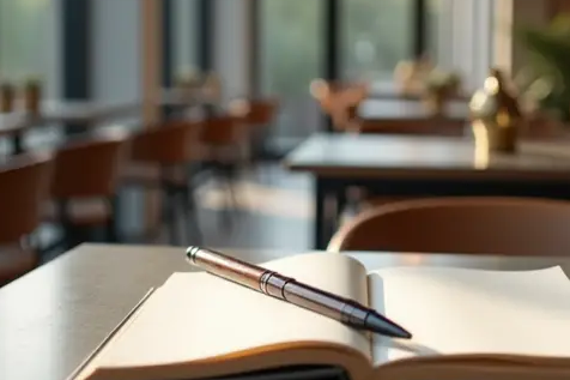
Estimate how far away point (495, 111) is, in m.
2.830
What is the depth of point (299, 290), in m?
0.812
